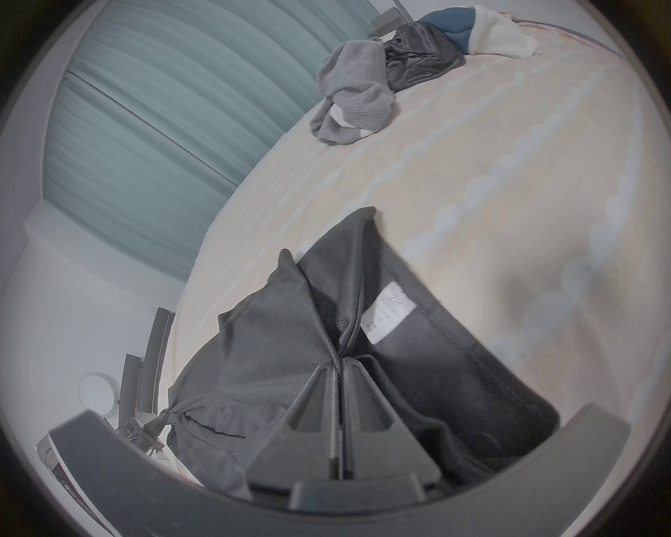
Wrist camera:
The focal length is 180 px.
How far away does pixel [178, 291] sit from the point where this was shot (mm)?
1894mm
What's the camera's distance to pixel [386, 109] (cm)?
17cm
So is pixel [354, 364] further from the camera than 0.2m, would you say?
no
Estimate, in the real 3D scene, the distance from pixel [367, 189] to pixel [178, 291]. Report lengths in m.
2.73m
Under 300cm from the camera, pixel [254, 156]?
yes
